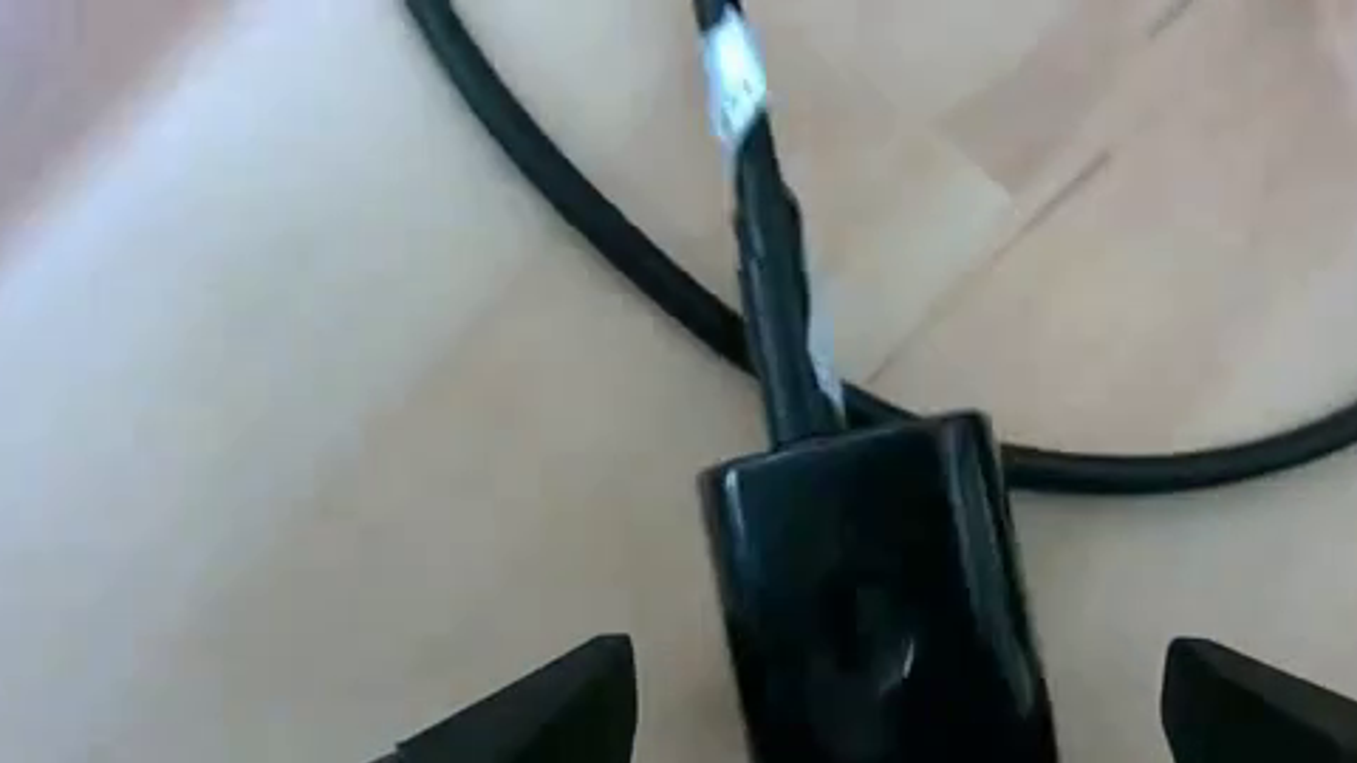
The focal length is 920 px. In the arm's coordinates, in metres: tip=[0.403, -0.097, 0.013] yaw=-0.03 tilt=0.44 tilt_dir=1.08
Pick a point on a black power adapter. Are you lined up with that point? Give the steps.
Black power adapter: at (874, 606)
Where the gripper would land: (904, 677)
Offset right in the image ≈ -0.008 m
Offset up in the image ≈ 0.010 m
Image right, in the arm's axes = (cos(yaw), sin(yaw)) = (cos(-0.03), sin(-0.03)) = (1.000, -0.030)
Image up, in the arm's axes = (-sin(yaw), cos(yaw)) = (0.030, 1.000)
Move = offset right * image right + offset up * image up = -0.008 * (1.000, -0.030) + 0.010 * (0.030, 1.000) = (-0.008, 0.010) m
Target = tip + move = (0.403, -0.097) + (-0.008, 0.010) = (0.395, -0.087) m
Distance to move = sqrt((-0.008)^2 + 0.010^2) = 0.013 m
Lined up (within 0.02 m)? 0.013 < 0.02, so yes
